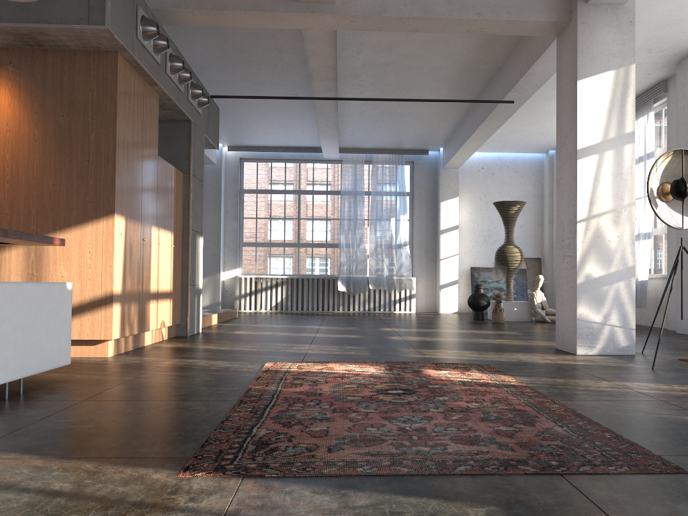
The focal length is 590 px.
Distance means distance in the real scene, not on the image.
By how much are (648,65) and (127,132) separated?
743 cm

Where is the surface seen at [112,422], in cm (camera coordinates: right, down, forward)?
(-121, 71, 279)

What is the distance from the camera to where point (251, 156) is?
14586mm

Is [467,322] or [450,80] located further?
[467,322]

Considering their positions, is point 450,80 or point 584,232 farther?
point 450,80

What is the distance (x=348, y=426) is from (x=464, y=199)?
1258 cm

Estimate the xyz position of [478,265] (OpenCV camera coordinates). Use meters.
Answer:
(2.70, -0.15, 14.79)

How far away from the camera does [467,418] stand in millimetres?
2922

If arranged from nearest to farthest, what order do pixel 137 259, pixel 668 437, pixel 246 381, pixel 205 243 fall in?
pixel 668 437
pixel 246 381
pixel 137 259
pixel 205 243

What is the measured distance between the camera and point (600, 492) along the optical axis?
1.91 m

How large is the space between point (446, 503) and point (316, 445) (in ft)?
2.50

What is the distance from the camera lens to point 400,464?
217cm

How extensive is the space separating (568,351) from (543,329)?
3.21 metres

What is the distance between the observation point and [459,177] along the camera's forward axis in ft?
48.6

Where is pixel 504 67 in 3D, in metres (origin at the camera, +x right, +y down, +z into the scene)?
(2.01, -3.04, 8.90)

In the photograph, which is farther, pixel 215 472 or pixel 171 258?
pixel 171 258

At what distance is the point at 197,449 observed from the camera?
2.36 meters

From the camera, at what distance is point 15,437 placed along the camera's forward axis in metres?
2.52

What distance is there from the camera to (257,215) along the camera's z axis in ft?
47.7

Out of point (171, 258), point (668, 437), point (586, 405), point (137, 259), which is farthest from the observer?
point (171, 258)

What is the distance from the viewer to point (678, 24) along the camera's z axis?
7472 millimetres

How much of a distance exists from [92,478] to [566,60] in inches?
231

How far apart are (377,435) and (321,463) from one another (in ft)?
1.54
